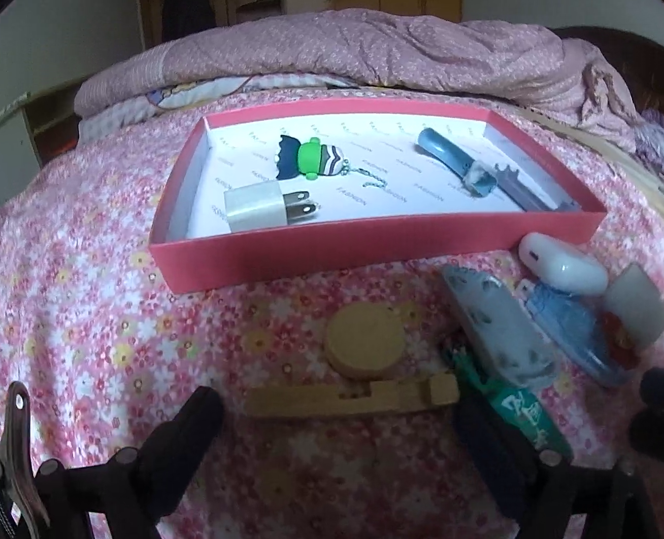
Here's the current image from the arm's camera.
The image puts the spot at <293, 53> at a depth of 23.2 inches.
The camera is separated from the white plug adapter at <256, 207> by 5.6 inches.
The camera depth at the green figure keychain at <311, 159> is 7.6 inches.
